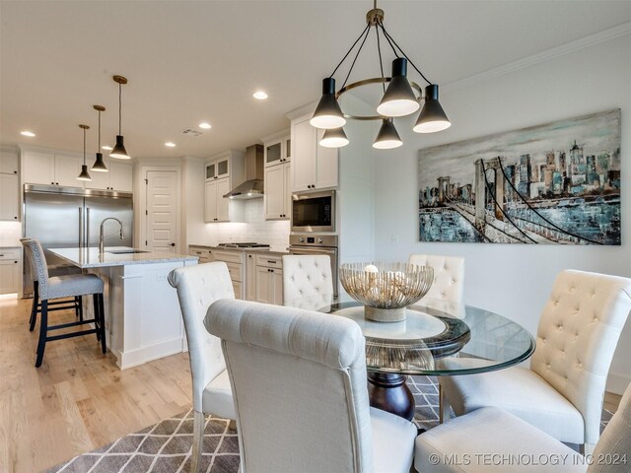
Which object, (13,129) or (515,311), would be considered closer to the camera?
(515,311)

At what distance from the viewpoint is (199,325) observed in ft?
4.62

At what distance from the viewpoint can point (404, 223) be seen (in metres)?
3.33

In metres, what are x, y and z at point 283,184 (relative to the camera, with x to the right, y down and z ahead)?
(-0.43, -0.69, 4.14)

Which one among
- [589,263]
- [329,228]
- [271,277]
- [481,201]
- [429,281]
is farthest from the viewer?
[271,277]

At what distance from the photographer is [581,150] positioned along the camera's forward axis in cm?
227

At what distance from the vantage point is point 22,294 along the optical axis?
5.03m

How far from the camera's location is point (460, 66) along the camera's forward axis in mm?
2652

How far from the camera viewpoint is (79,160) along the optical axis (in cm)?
553

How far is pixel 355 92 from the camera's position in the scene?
318 centimetres

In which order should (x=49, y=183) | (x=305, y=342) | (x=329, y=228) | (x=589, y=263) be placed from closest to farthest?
1. (x=305, y=342)
2. (x=589, y=263)
3. (x=329, y=228)
4. (x=49, y=183)

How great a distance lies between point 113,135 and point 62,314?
8.41ft

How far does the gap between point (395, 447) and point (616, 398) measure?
7.16 ft

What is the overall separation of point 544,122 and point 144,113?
13.4 ft

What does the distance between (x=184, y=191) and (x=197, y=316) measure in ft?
16.2

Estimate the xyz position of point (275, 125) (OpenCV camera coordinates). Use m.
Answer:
(-0.53, -1.47, 4.09)

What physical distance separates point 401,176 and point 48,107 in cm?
406

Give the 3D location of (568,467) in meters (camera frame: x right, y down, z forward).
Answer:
(0.73, 0.67, 0.90)

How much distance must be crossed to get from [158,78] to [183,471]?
304 centimetres

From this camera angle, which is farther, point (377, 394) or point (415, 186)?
point (415, 186)

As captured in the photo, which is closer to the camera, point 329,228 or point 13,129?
point 329,228

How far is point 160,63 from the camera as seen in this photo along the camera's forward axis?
262 centimetres

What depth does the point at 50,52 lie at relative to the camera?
2.47 metres
